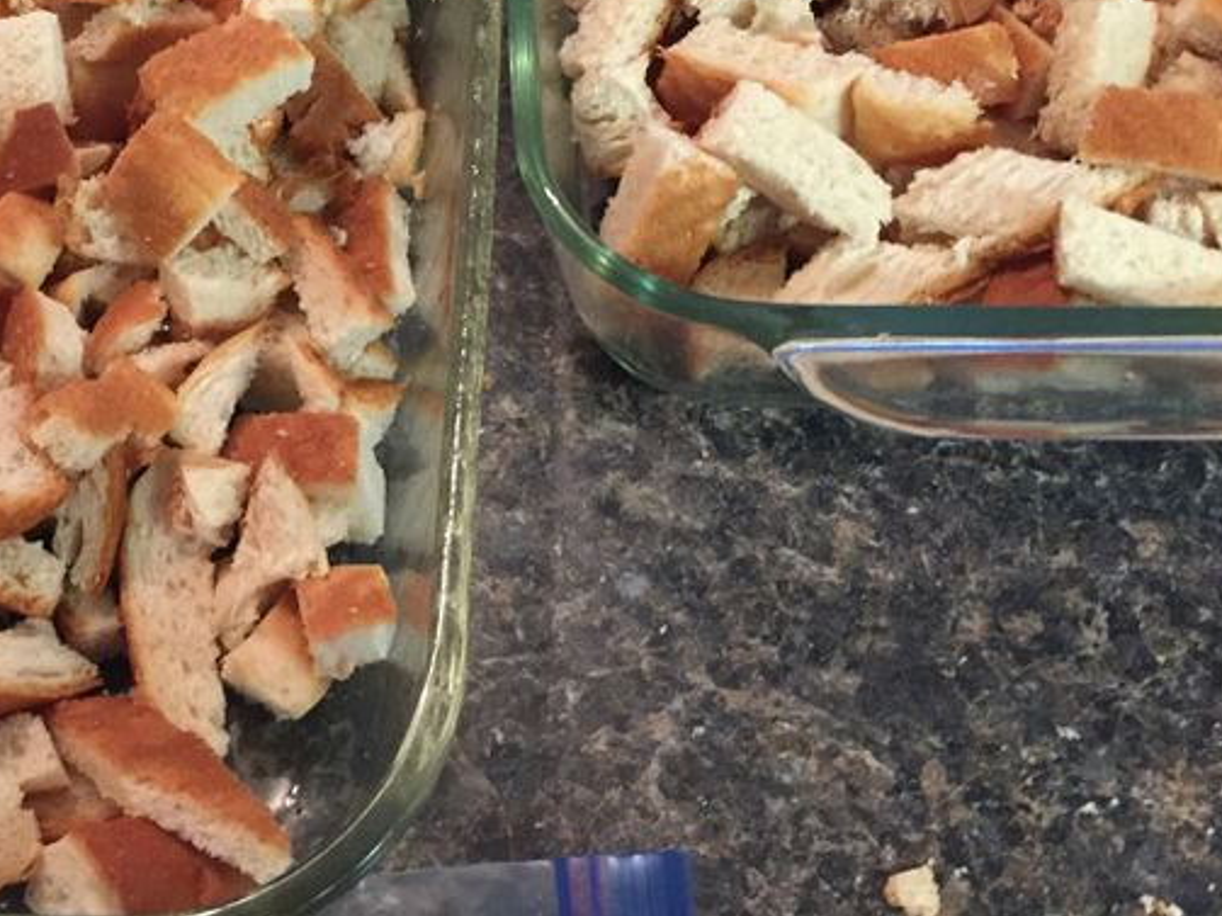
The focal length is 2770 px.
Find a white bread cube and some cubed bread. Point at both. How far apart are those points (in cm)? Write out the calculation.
White bread cube: pixel (171, 615), depth ≈ 53.9 cm
Cubed bread: pixel (168, 781), depth ≈ 50.7 cm
Gap across the image ≈ 2.6 cm
Depth gap = 53.9 - 50.7 = 3.2 cm
Total distance = √(gap across the image² + depth gap²) = √(2.6² + 3.2²) = 4.1 cm
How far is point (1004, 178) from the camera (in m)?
0.562
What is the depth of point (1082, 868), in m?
0.549
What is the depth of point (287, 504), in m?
0.537
